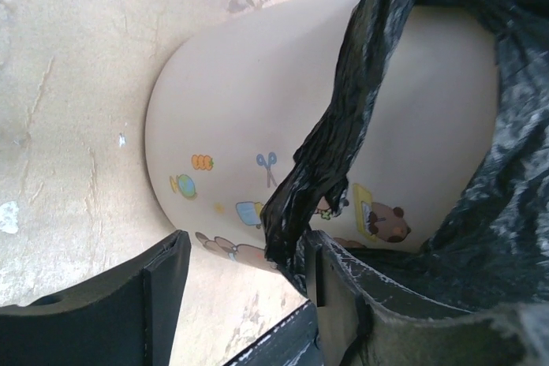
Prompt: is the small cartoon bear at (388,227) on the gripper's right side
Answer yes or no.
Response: yes

